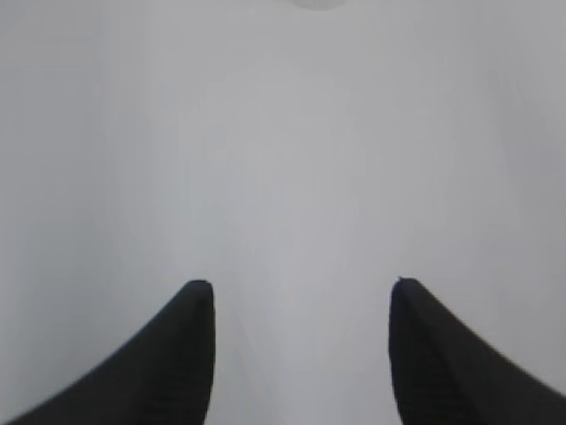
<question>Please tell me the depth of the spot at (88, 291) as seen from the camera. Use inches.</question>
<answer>13.0 in.</answer>
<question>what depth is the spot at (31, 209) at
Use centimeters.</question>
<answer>34.9 cm.</answer>
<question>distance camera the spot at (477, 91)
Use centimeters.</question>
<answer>40.0 cm.</answer>
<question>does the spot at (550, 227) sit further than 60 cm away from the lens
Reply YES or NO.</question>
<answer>NO.</answer>
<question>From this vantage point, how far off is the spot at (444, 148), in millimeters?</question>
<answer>380 mm.</answer>
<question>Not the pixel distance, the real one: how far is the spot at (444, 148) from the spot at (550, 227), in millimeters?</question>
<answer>91 mm.</answer>
